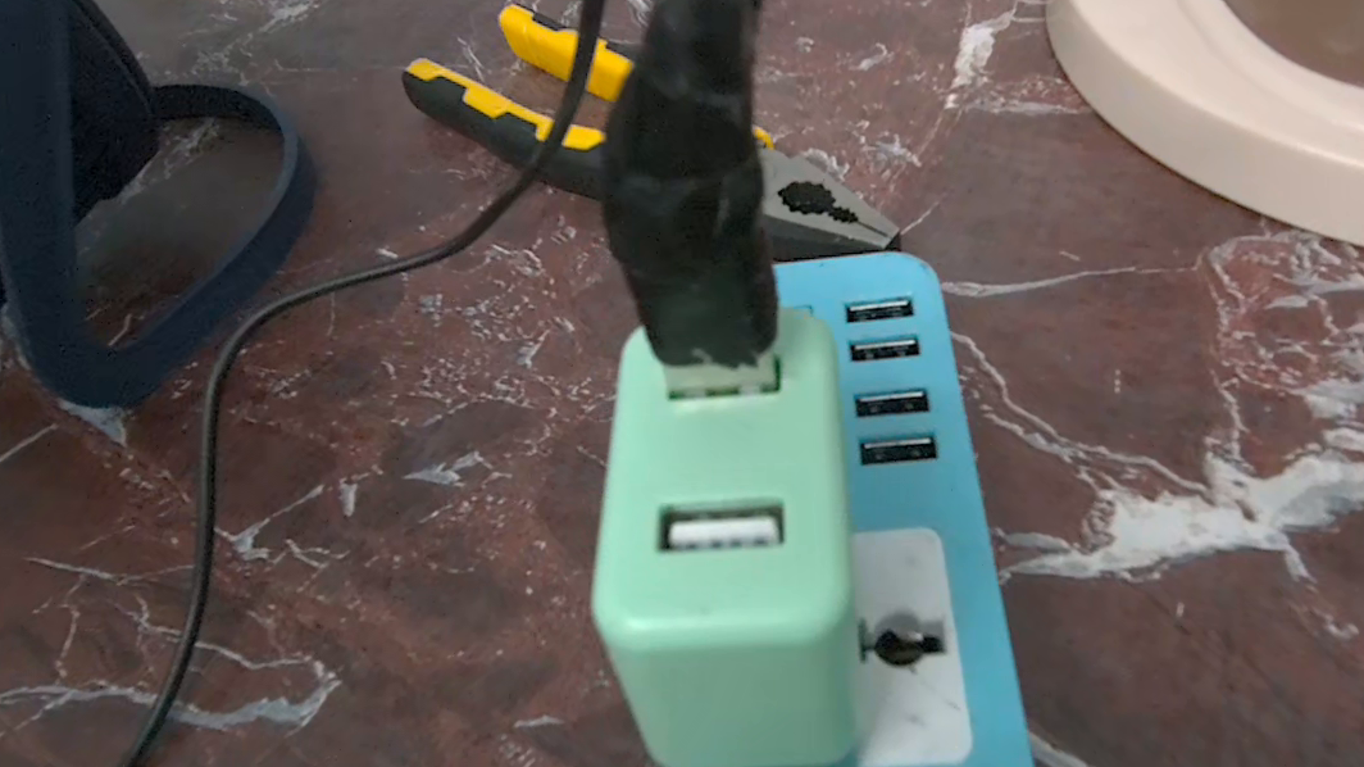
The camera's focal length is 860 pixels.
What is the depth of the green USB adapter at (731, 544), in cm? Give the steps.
True span ~ 2.7 cm
Edges: (597, 552), (852, 538)
Apparent span = sqrt((852 - 597)**2 + (552 - 538)**2) = 255 px
Depth = focal length * true span / apparent span = 860 * 2.7 / 255 = 9.1 cm
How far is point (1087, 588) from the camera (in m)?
0.159
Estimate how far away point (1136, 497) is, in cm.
16.9
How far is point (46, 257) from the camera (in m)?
0.193
